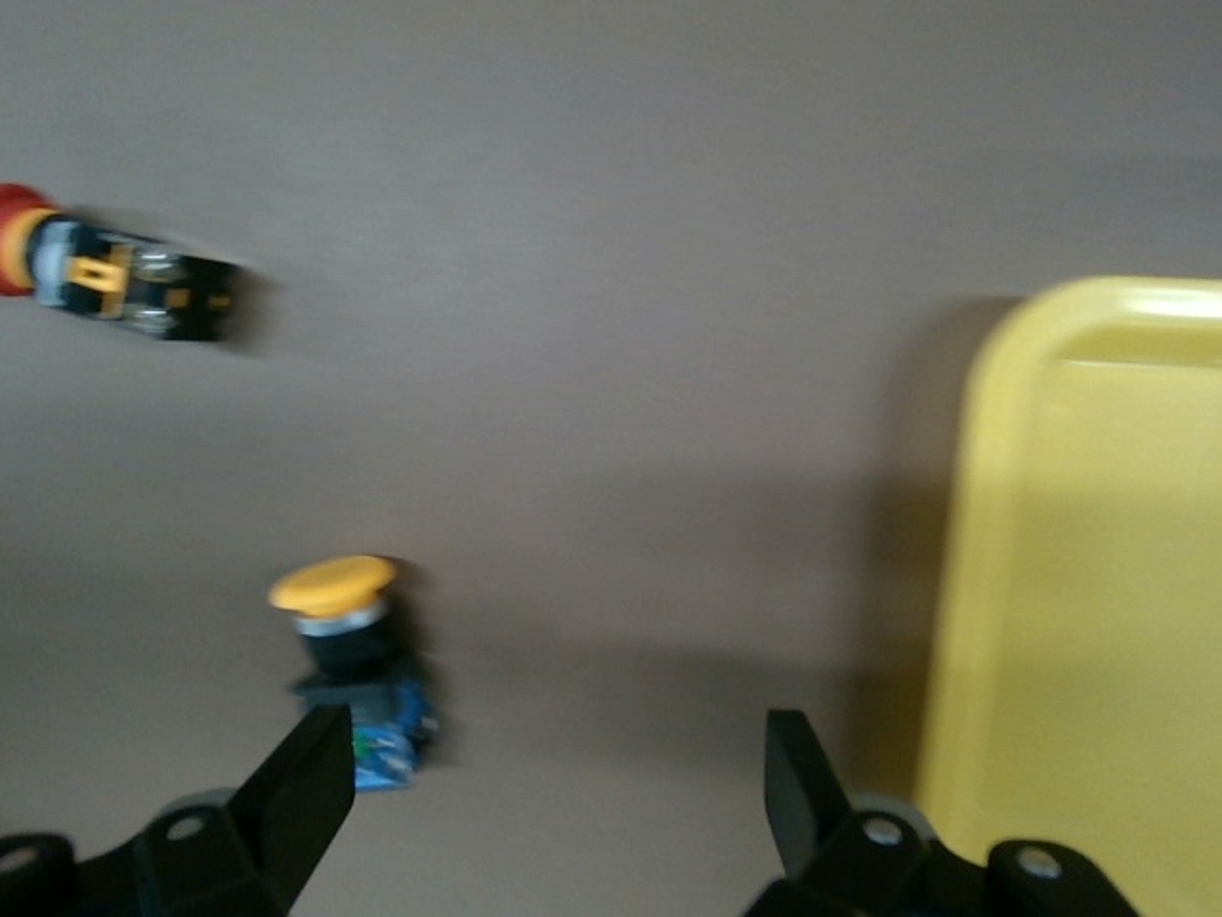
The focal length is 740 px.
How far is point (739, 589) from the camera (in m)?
0.262
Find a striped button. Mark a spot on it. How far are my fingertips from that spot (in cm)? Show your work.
Where the fingertips would meet: at (567, 730), depth: about 16.4 cm
Striped button: at (126, 276), depth: about 23.7 cm
Forward = object depth - fingertip depth = 23.7 - 16.4 = 7.3 cm
Right of the fingertips: about -14.7 cm
Down from the fingertips: about -12.0 cm
Distance = sqrt(forward^2 + right^2 + down^2) = sqrt(7.3^2 + (-14.7)^2 + (-12.0)^2) = 20.3 cm
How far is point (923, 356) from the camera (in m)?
0.244
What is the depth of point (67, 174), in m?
0.270
